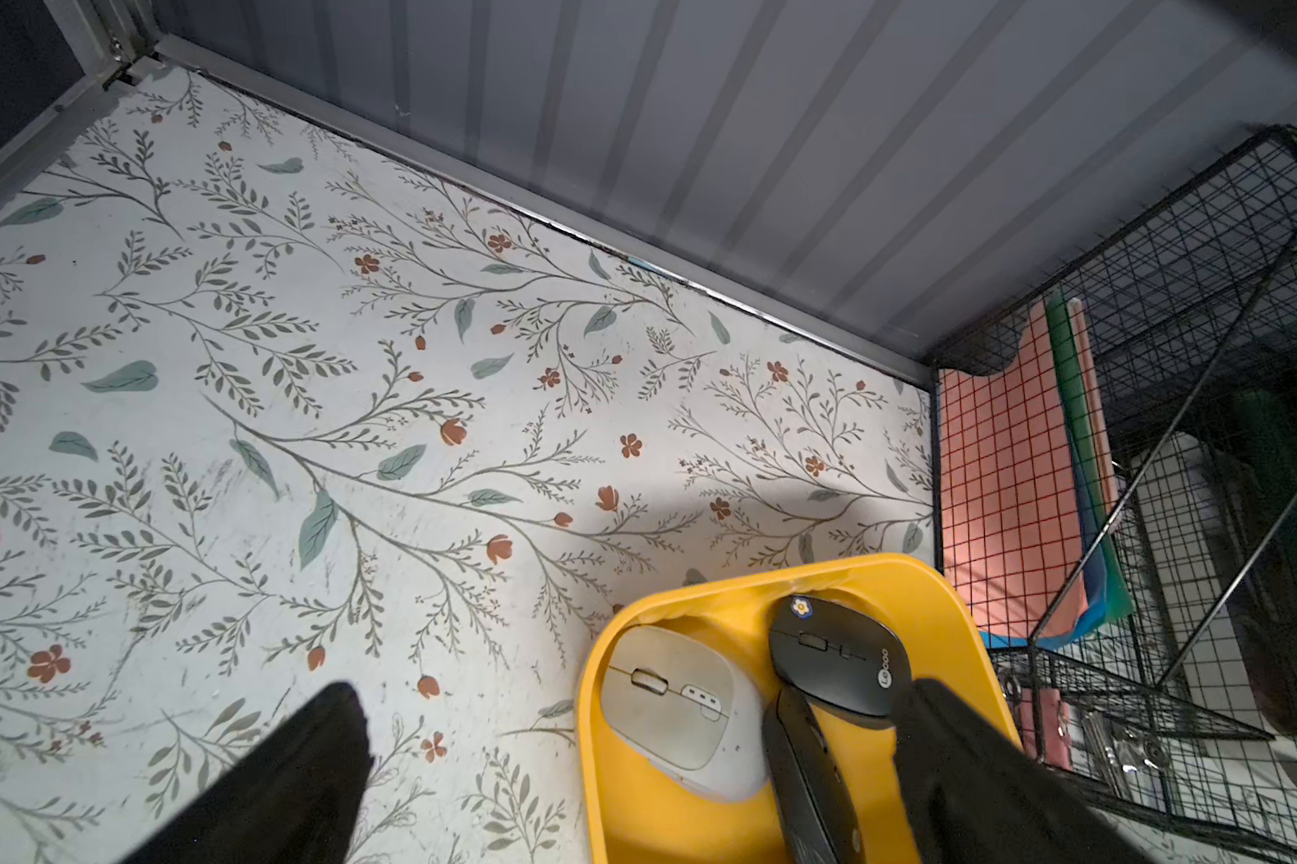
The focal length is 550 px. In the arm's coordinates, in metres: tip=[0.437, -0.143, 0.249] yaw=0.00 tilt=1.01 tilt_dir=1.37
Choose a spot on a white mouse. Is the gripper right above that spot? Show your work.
White mouse: pixel (683, 705)
Spot straight below the gripper: (489, 722)
Error right in the image ≈ 0.093 m
Error up in the image ≈ 0.006 m
Image right, in the arm's axes = (cos(yaw), sin(yaw)) = (cos(0.00), sin(0.00)) = (1.000, 0.000)
Image up, in the arm's axes = (-sin(yaw), cos(yaw)) = (0.000, 1.000)
Move = error right · image right + error up · image up = 0.093 · (1.000, 0.000) + 0.006 · (0.000, 1.000) = (0.093, 0.006) m
Target = tip + move = (0.437, -0.143) + (0.093, 0.006) = (0.530, -0.137) m
Distance to move = √(0.093² + 0.006²) = 0.093 m
Lined up (within 0.02 m)? 0.093 ≥ 0.02, so no
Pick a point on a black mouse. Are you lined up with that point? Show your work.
Black mouse: pixel (836, 654)
Spot straight below the gripper: (489, 722)
Error right in the image ≈ 0.195 m
Error up in the image ≈ 0.032 m
Image right, in the arm's axes = (cos(yaw), sin(yaw)) = (cos(0.00), sin(0.00)) = (1.000, 0.000)
Image up, in the arm's axes = (-sin(yaw), cos(yaw)) = (0.000, 1.000)
Move = error right · image right + error up · image up = 0.195 · (1.000, 0.000) + 0.032 · (0.000, 1.000) = (0.195, 0.032) m
Target = tip + move = (0.437, -0.143) + (0.195, 0.032) = (0.632, -0.111) m
Distance to move = √(0.195² + 0.032²) = 0.198 m
Lined up (within 0.02 m)? 0.198 ≥ 0.02, so no
